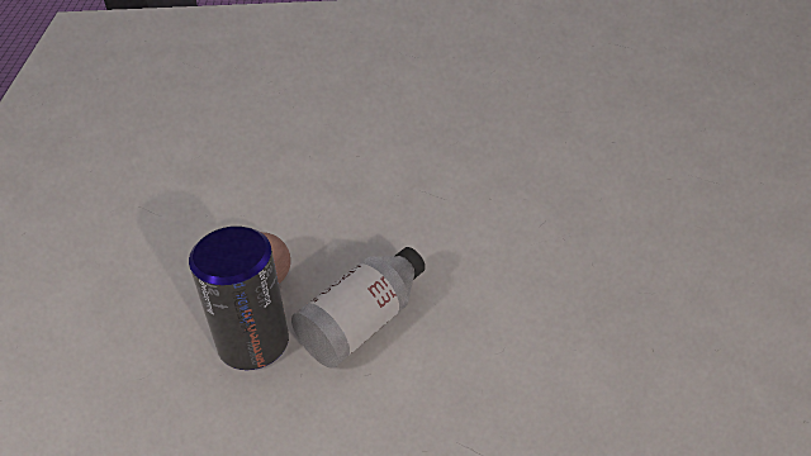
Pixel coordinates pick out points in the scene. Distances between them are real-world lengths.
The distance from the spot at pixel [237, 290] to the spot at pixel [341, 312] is 95 mm.
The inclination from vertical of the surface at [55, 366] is 90 degrees.
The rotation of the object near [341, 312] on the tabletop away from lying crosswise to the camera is 48 degrees.
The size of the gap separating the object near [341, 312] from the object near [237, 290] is 6 mm.
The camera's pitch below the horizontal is 43 degrees.
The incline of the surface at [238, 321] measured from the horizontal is 90 degrees.
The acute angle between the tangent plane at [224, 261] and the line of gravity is 90 degrees.
